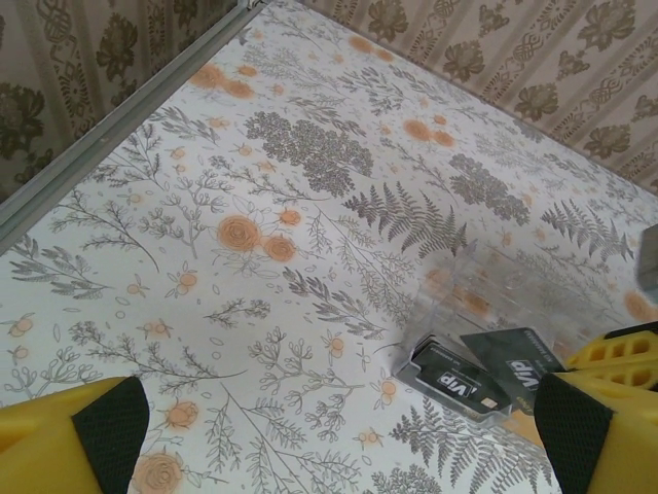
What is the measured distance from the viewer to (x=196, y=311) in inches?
12.84

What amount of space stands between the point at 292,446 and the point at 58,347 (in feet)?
0.601

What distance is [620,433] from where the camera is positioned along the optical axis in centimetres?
6.7

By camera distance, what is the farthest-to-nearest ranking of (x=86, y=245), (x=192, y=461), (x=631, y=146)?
1. (x=631, y=146)
2. (x=86, y=245)
3. (x=192, y=461)

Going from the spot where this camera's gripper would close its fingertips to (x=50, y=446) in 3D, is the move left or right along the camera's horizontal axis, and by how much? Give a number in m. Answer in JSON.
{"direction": "left", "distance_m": 0.048}

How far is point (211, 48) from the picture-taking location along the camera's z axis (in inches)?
19.61

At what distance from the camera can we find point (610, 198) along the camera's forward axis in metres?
0.622

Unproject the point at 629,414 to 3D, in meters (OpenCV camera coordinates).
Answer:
(0.051, 0.029, 0.068)

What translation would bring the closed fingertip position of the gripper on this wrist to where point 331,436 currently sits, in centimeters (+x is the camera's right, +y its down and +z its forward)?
(-0.3, 11.3, 21.6)

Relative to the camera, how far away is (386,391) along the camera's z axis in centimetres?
34.3

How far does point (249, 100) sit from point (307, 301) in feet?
0.851

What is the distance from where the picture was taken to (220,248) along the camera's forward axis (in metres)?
0.362

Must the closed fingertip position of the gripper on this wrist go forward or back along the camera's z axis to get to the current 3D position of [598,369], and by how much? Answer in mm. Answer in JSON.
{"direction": "forward", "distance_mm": 125}

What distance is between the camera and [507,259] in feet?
1.559

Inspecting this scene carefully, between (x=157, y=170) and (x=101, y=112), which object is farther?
(x=101, y=112)

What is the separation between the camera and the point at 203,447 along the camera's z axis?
0.279m

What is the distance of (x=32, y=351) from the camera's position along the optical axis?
275 millimetres

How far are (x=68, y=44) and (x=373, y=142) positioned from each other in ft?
1.082

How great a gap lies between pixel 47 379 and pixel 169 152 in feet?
0.742

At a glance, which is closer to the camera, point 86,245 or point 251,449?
point 251,449

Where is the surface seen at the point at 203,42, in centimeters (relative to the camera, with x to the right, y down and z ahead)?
(-16.3, -25.8, 50.1)

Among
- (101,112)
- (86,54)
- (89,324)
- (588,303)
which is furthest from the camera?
(588,303)

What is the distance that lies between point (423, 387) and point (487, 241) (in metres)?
0.214

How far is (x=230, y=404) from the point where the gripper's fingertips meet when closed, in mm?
235

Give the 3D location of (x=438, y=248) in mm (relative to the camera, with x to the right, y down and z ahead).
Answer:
(119, 1, 449)

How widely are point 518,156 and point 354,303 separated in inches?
15.32
